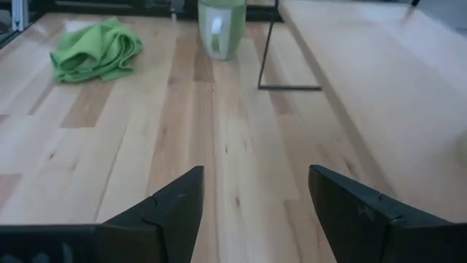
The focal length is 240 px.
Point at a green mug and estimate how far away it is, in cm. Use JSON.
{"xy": [222, 13], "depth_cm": 40.1}
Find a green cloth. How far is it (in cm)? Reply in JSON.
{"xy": [98, 47], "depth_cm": 40.2}
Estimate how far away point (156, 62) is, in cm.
45.8
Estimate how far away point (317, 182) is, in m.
0.097
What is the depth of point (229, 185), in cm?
28.3
